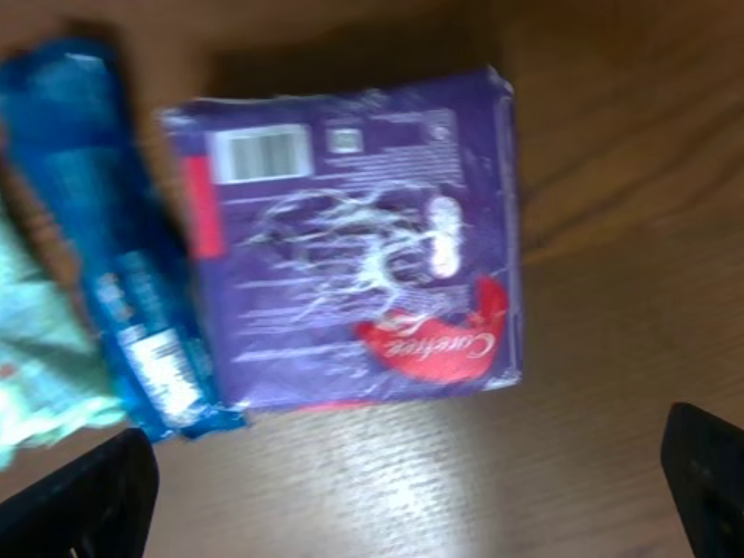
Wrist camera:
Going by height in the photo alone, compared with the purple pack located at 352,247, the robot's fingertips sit lower.
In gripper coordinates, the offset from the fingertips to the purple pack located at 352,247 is 1.6 cm left, 0.4 cm up and 10.0 cm forward.
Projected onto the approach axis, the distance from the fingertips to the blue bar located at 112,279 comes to 11.3 cm.
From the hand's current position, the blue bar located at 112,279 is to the left.
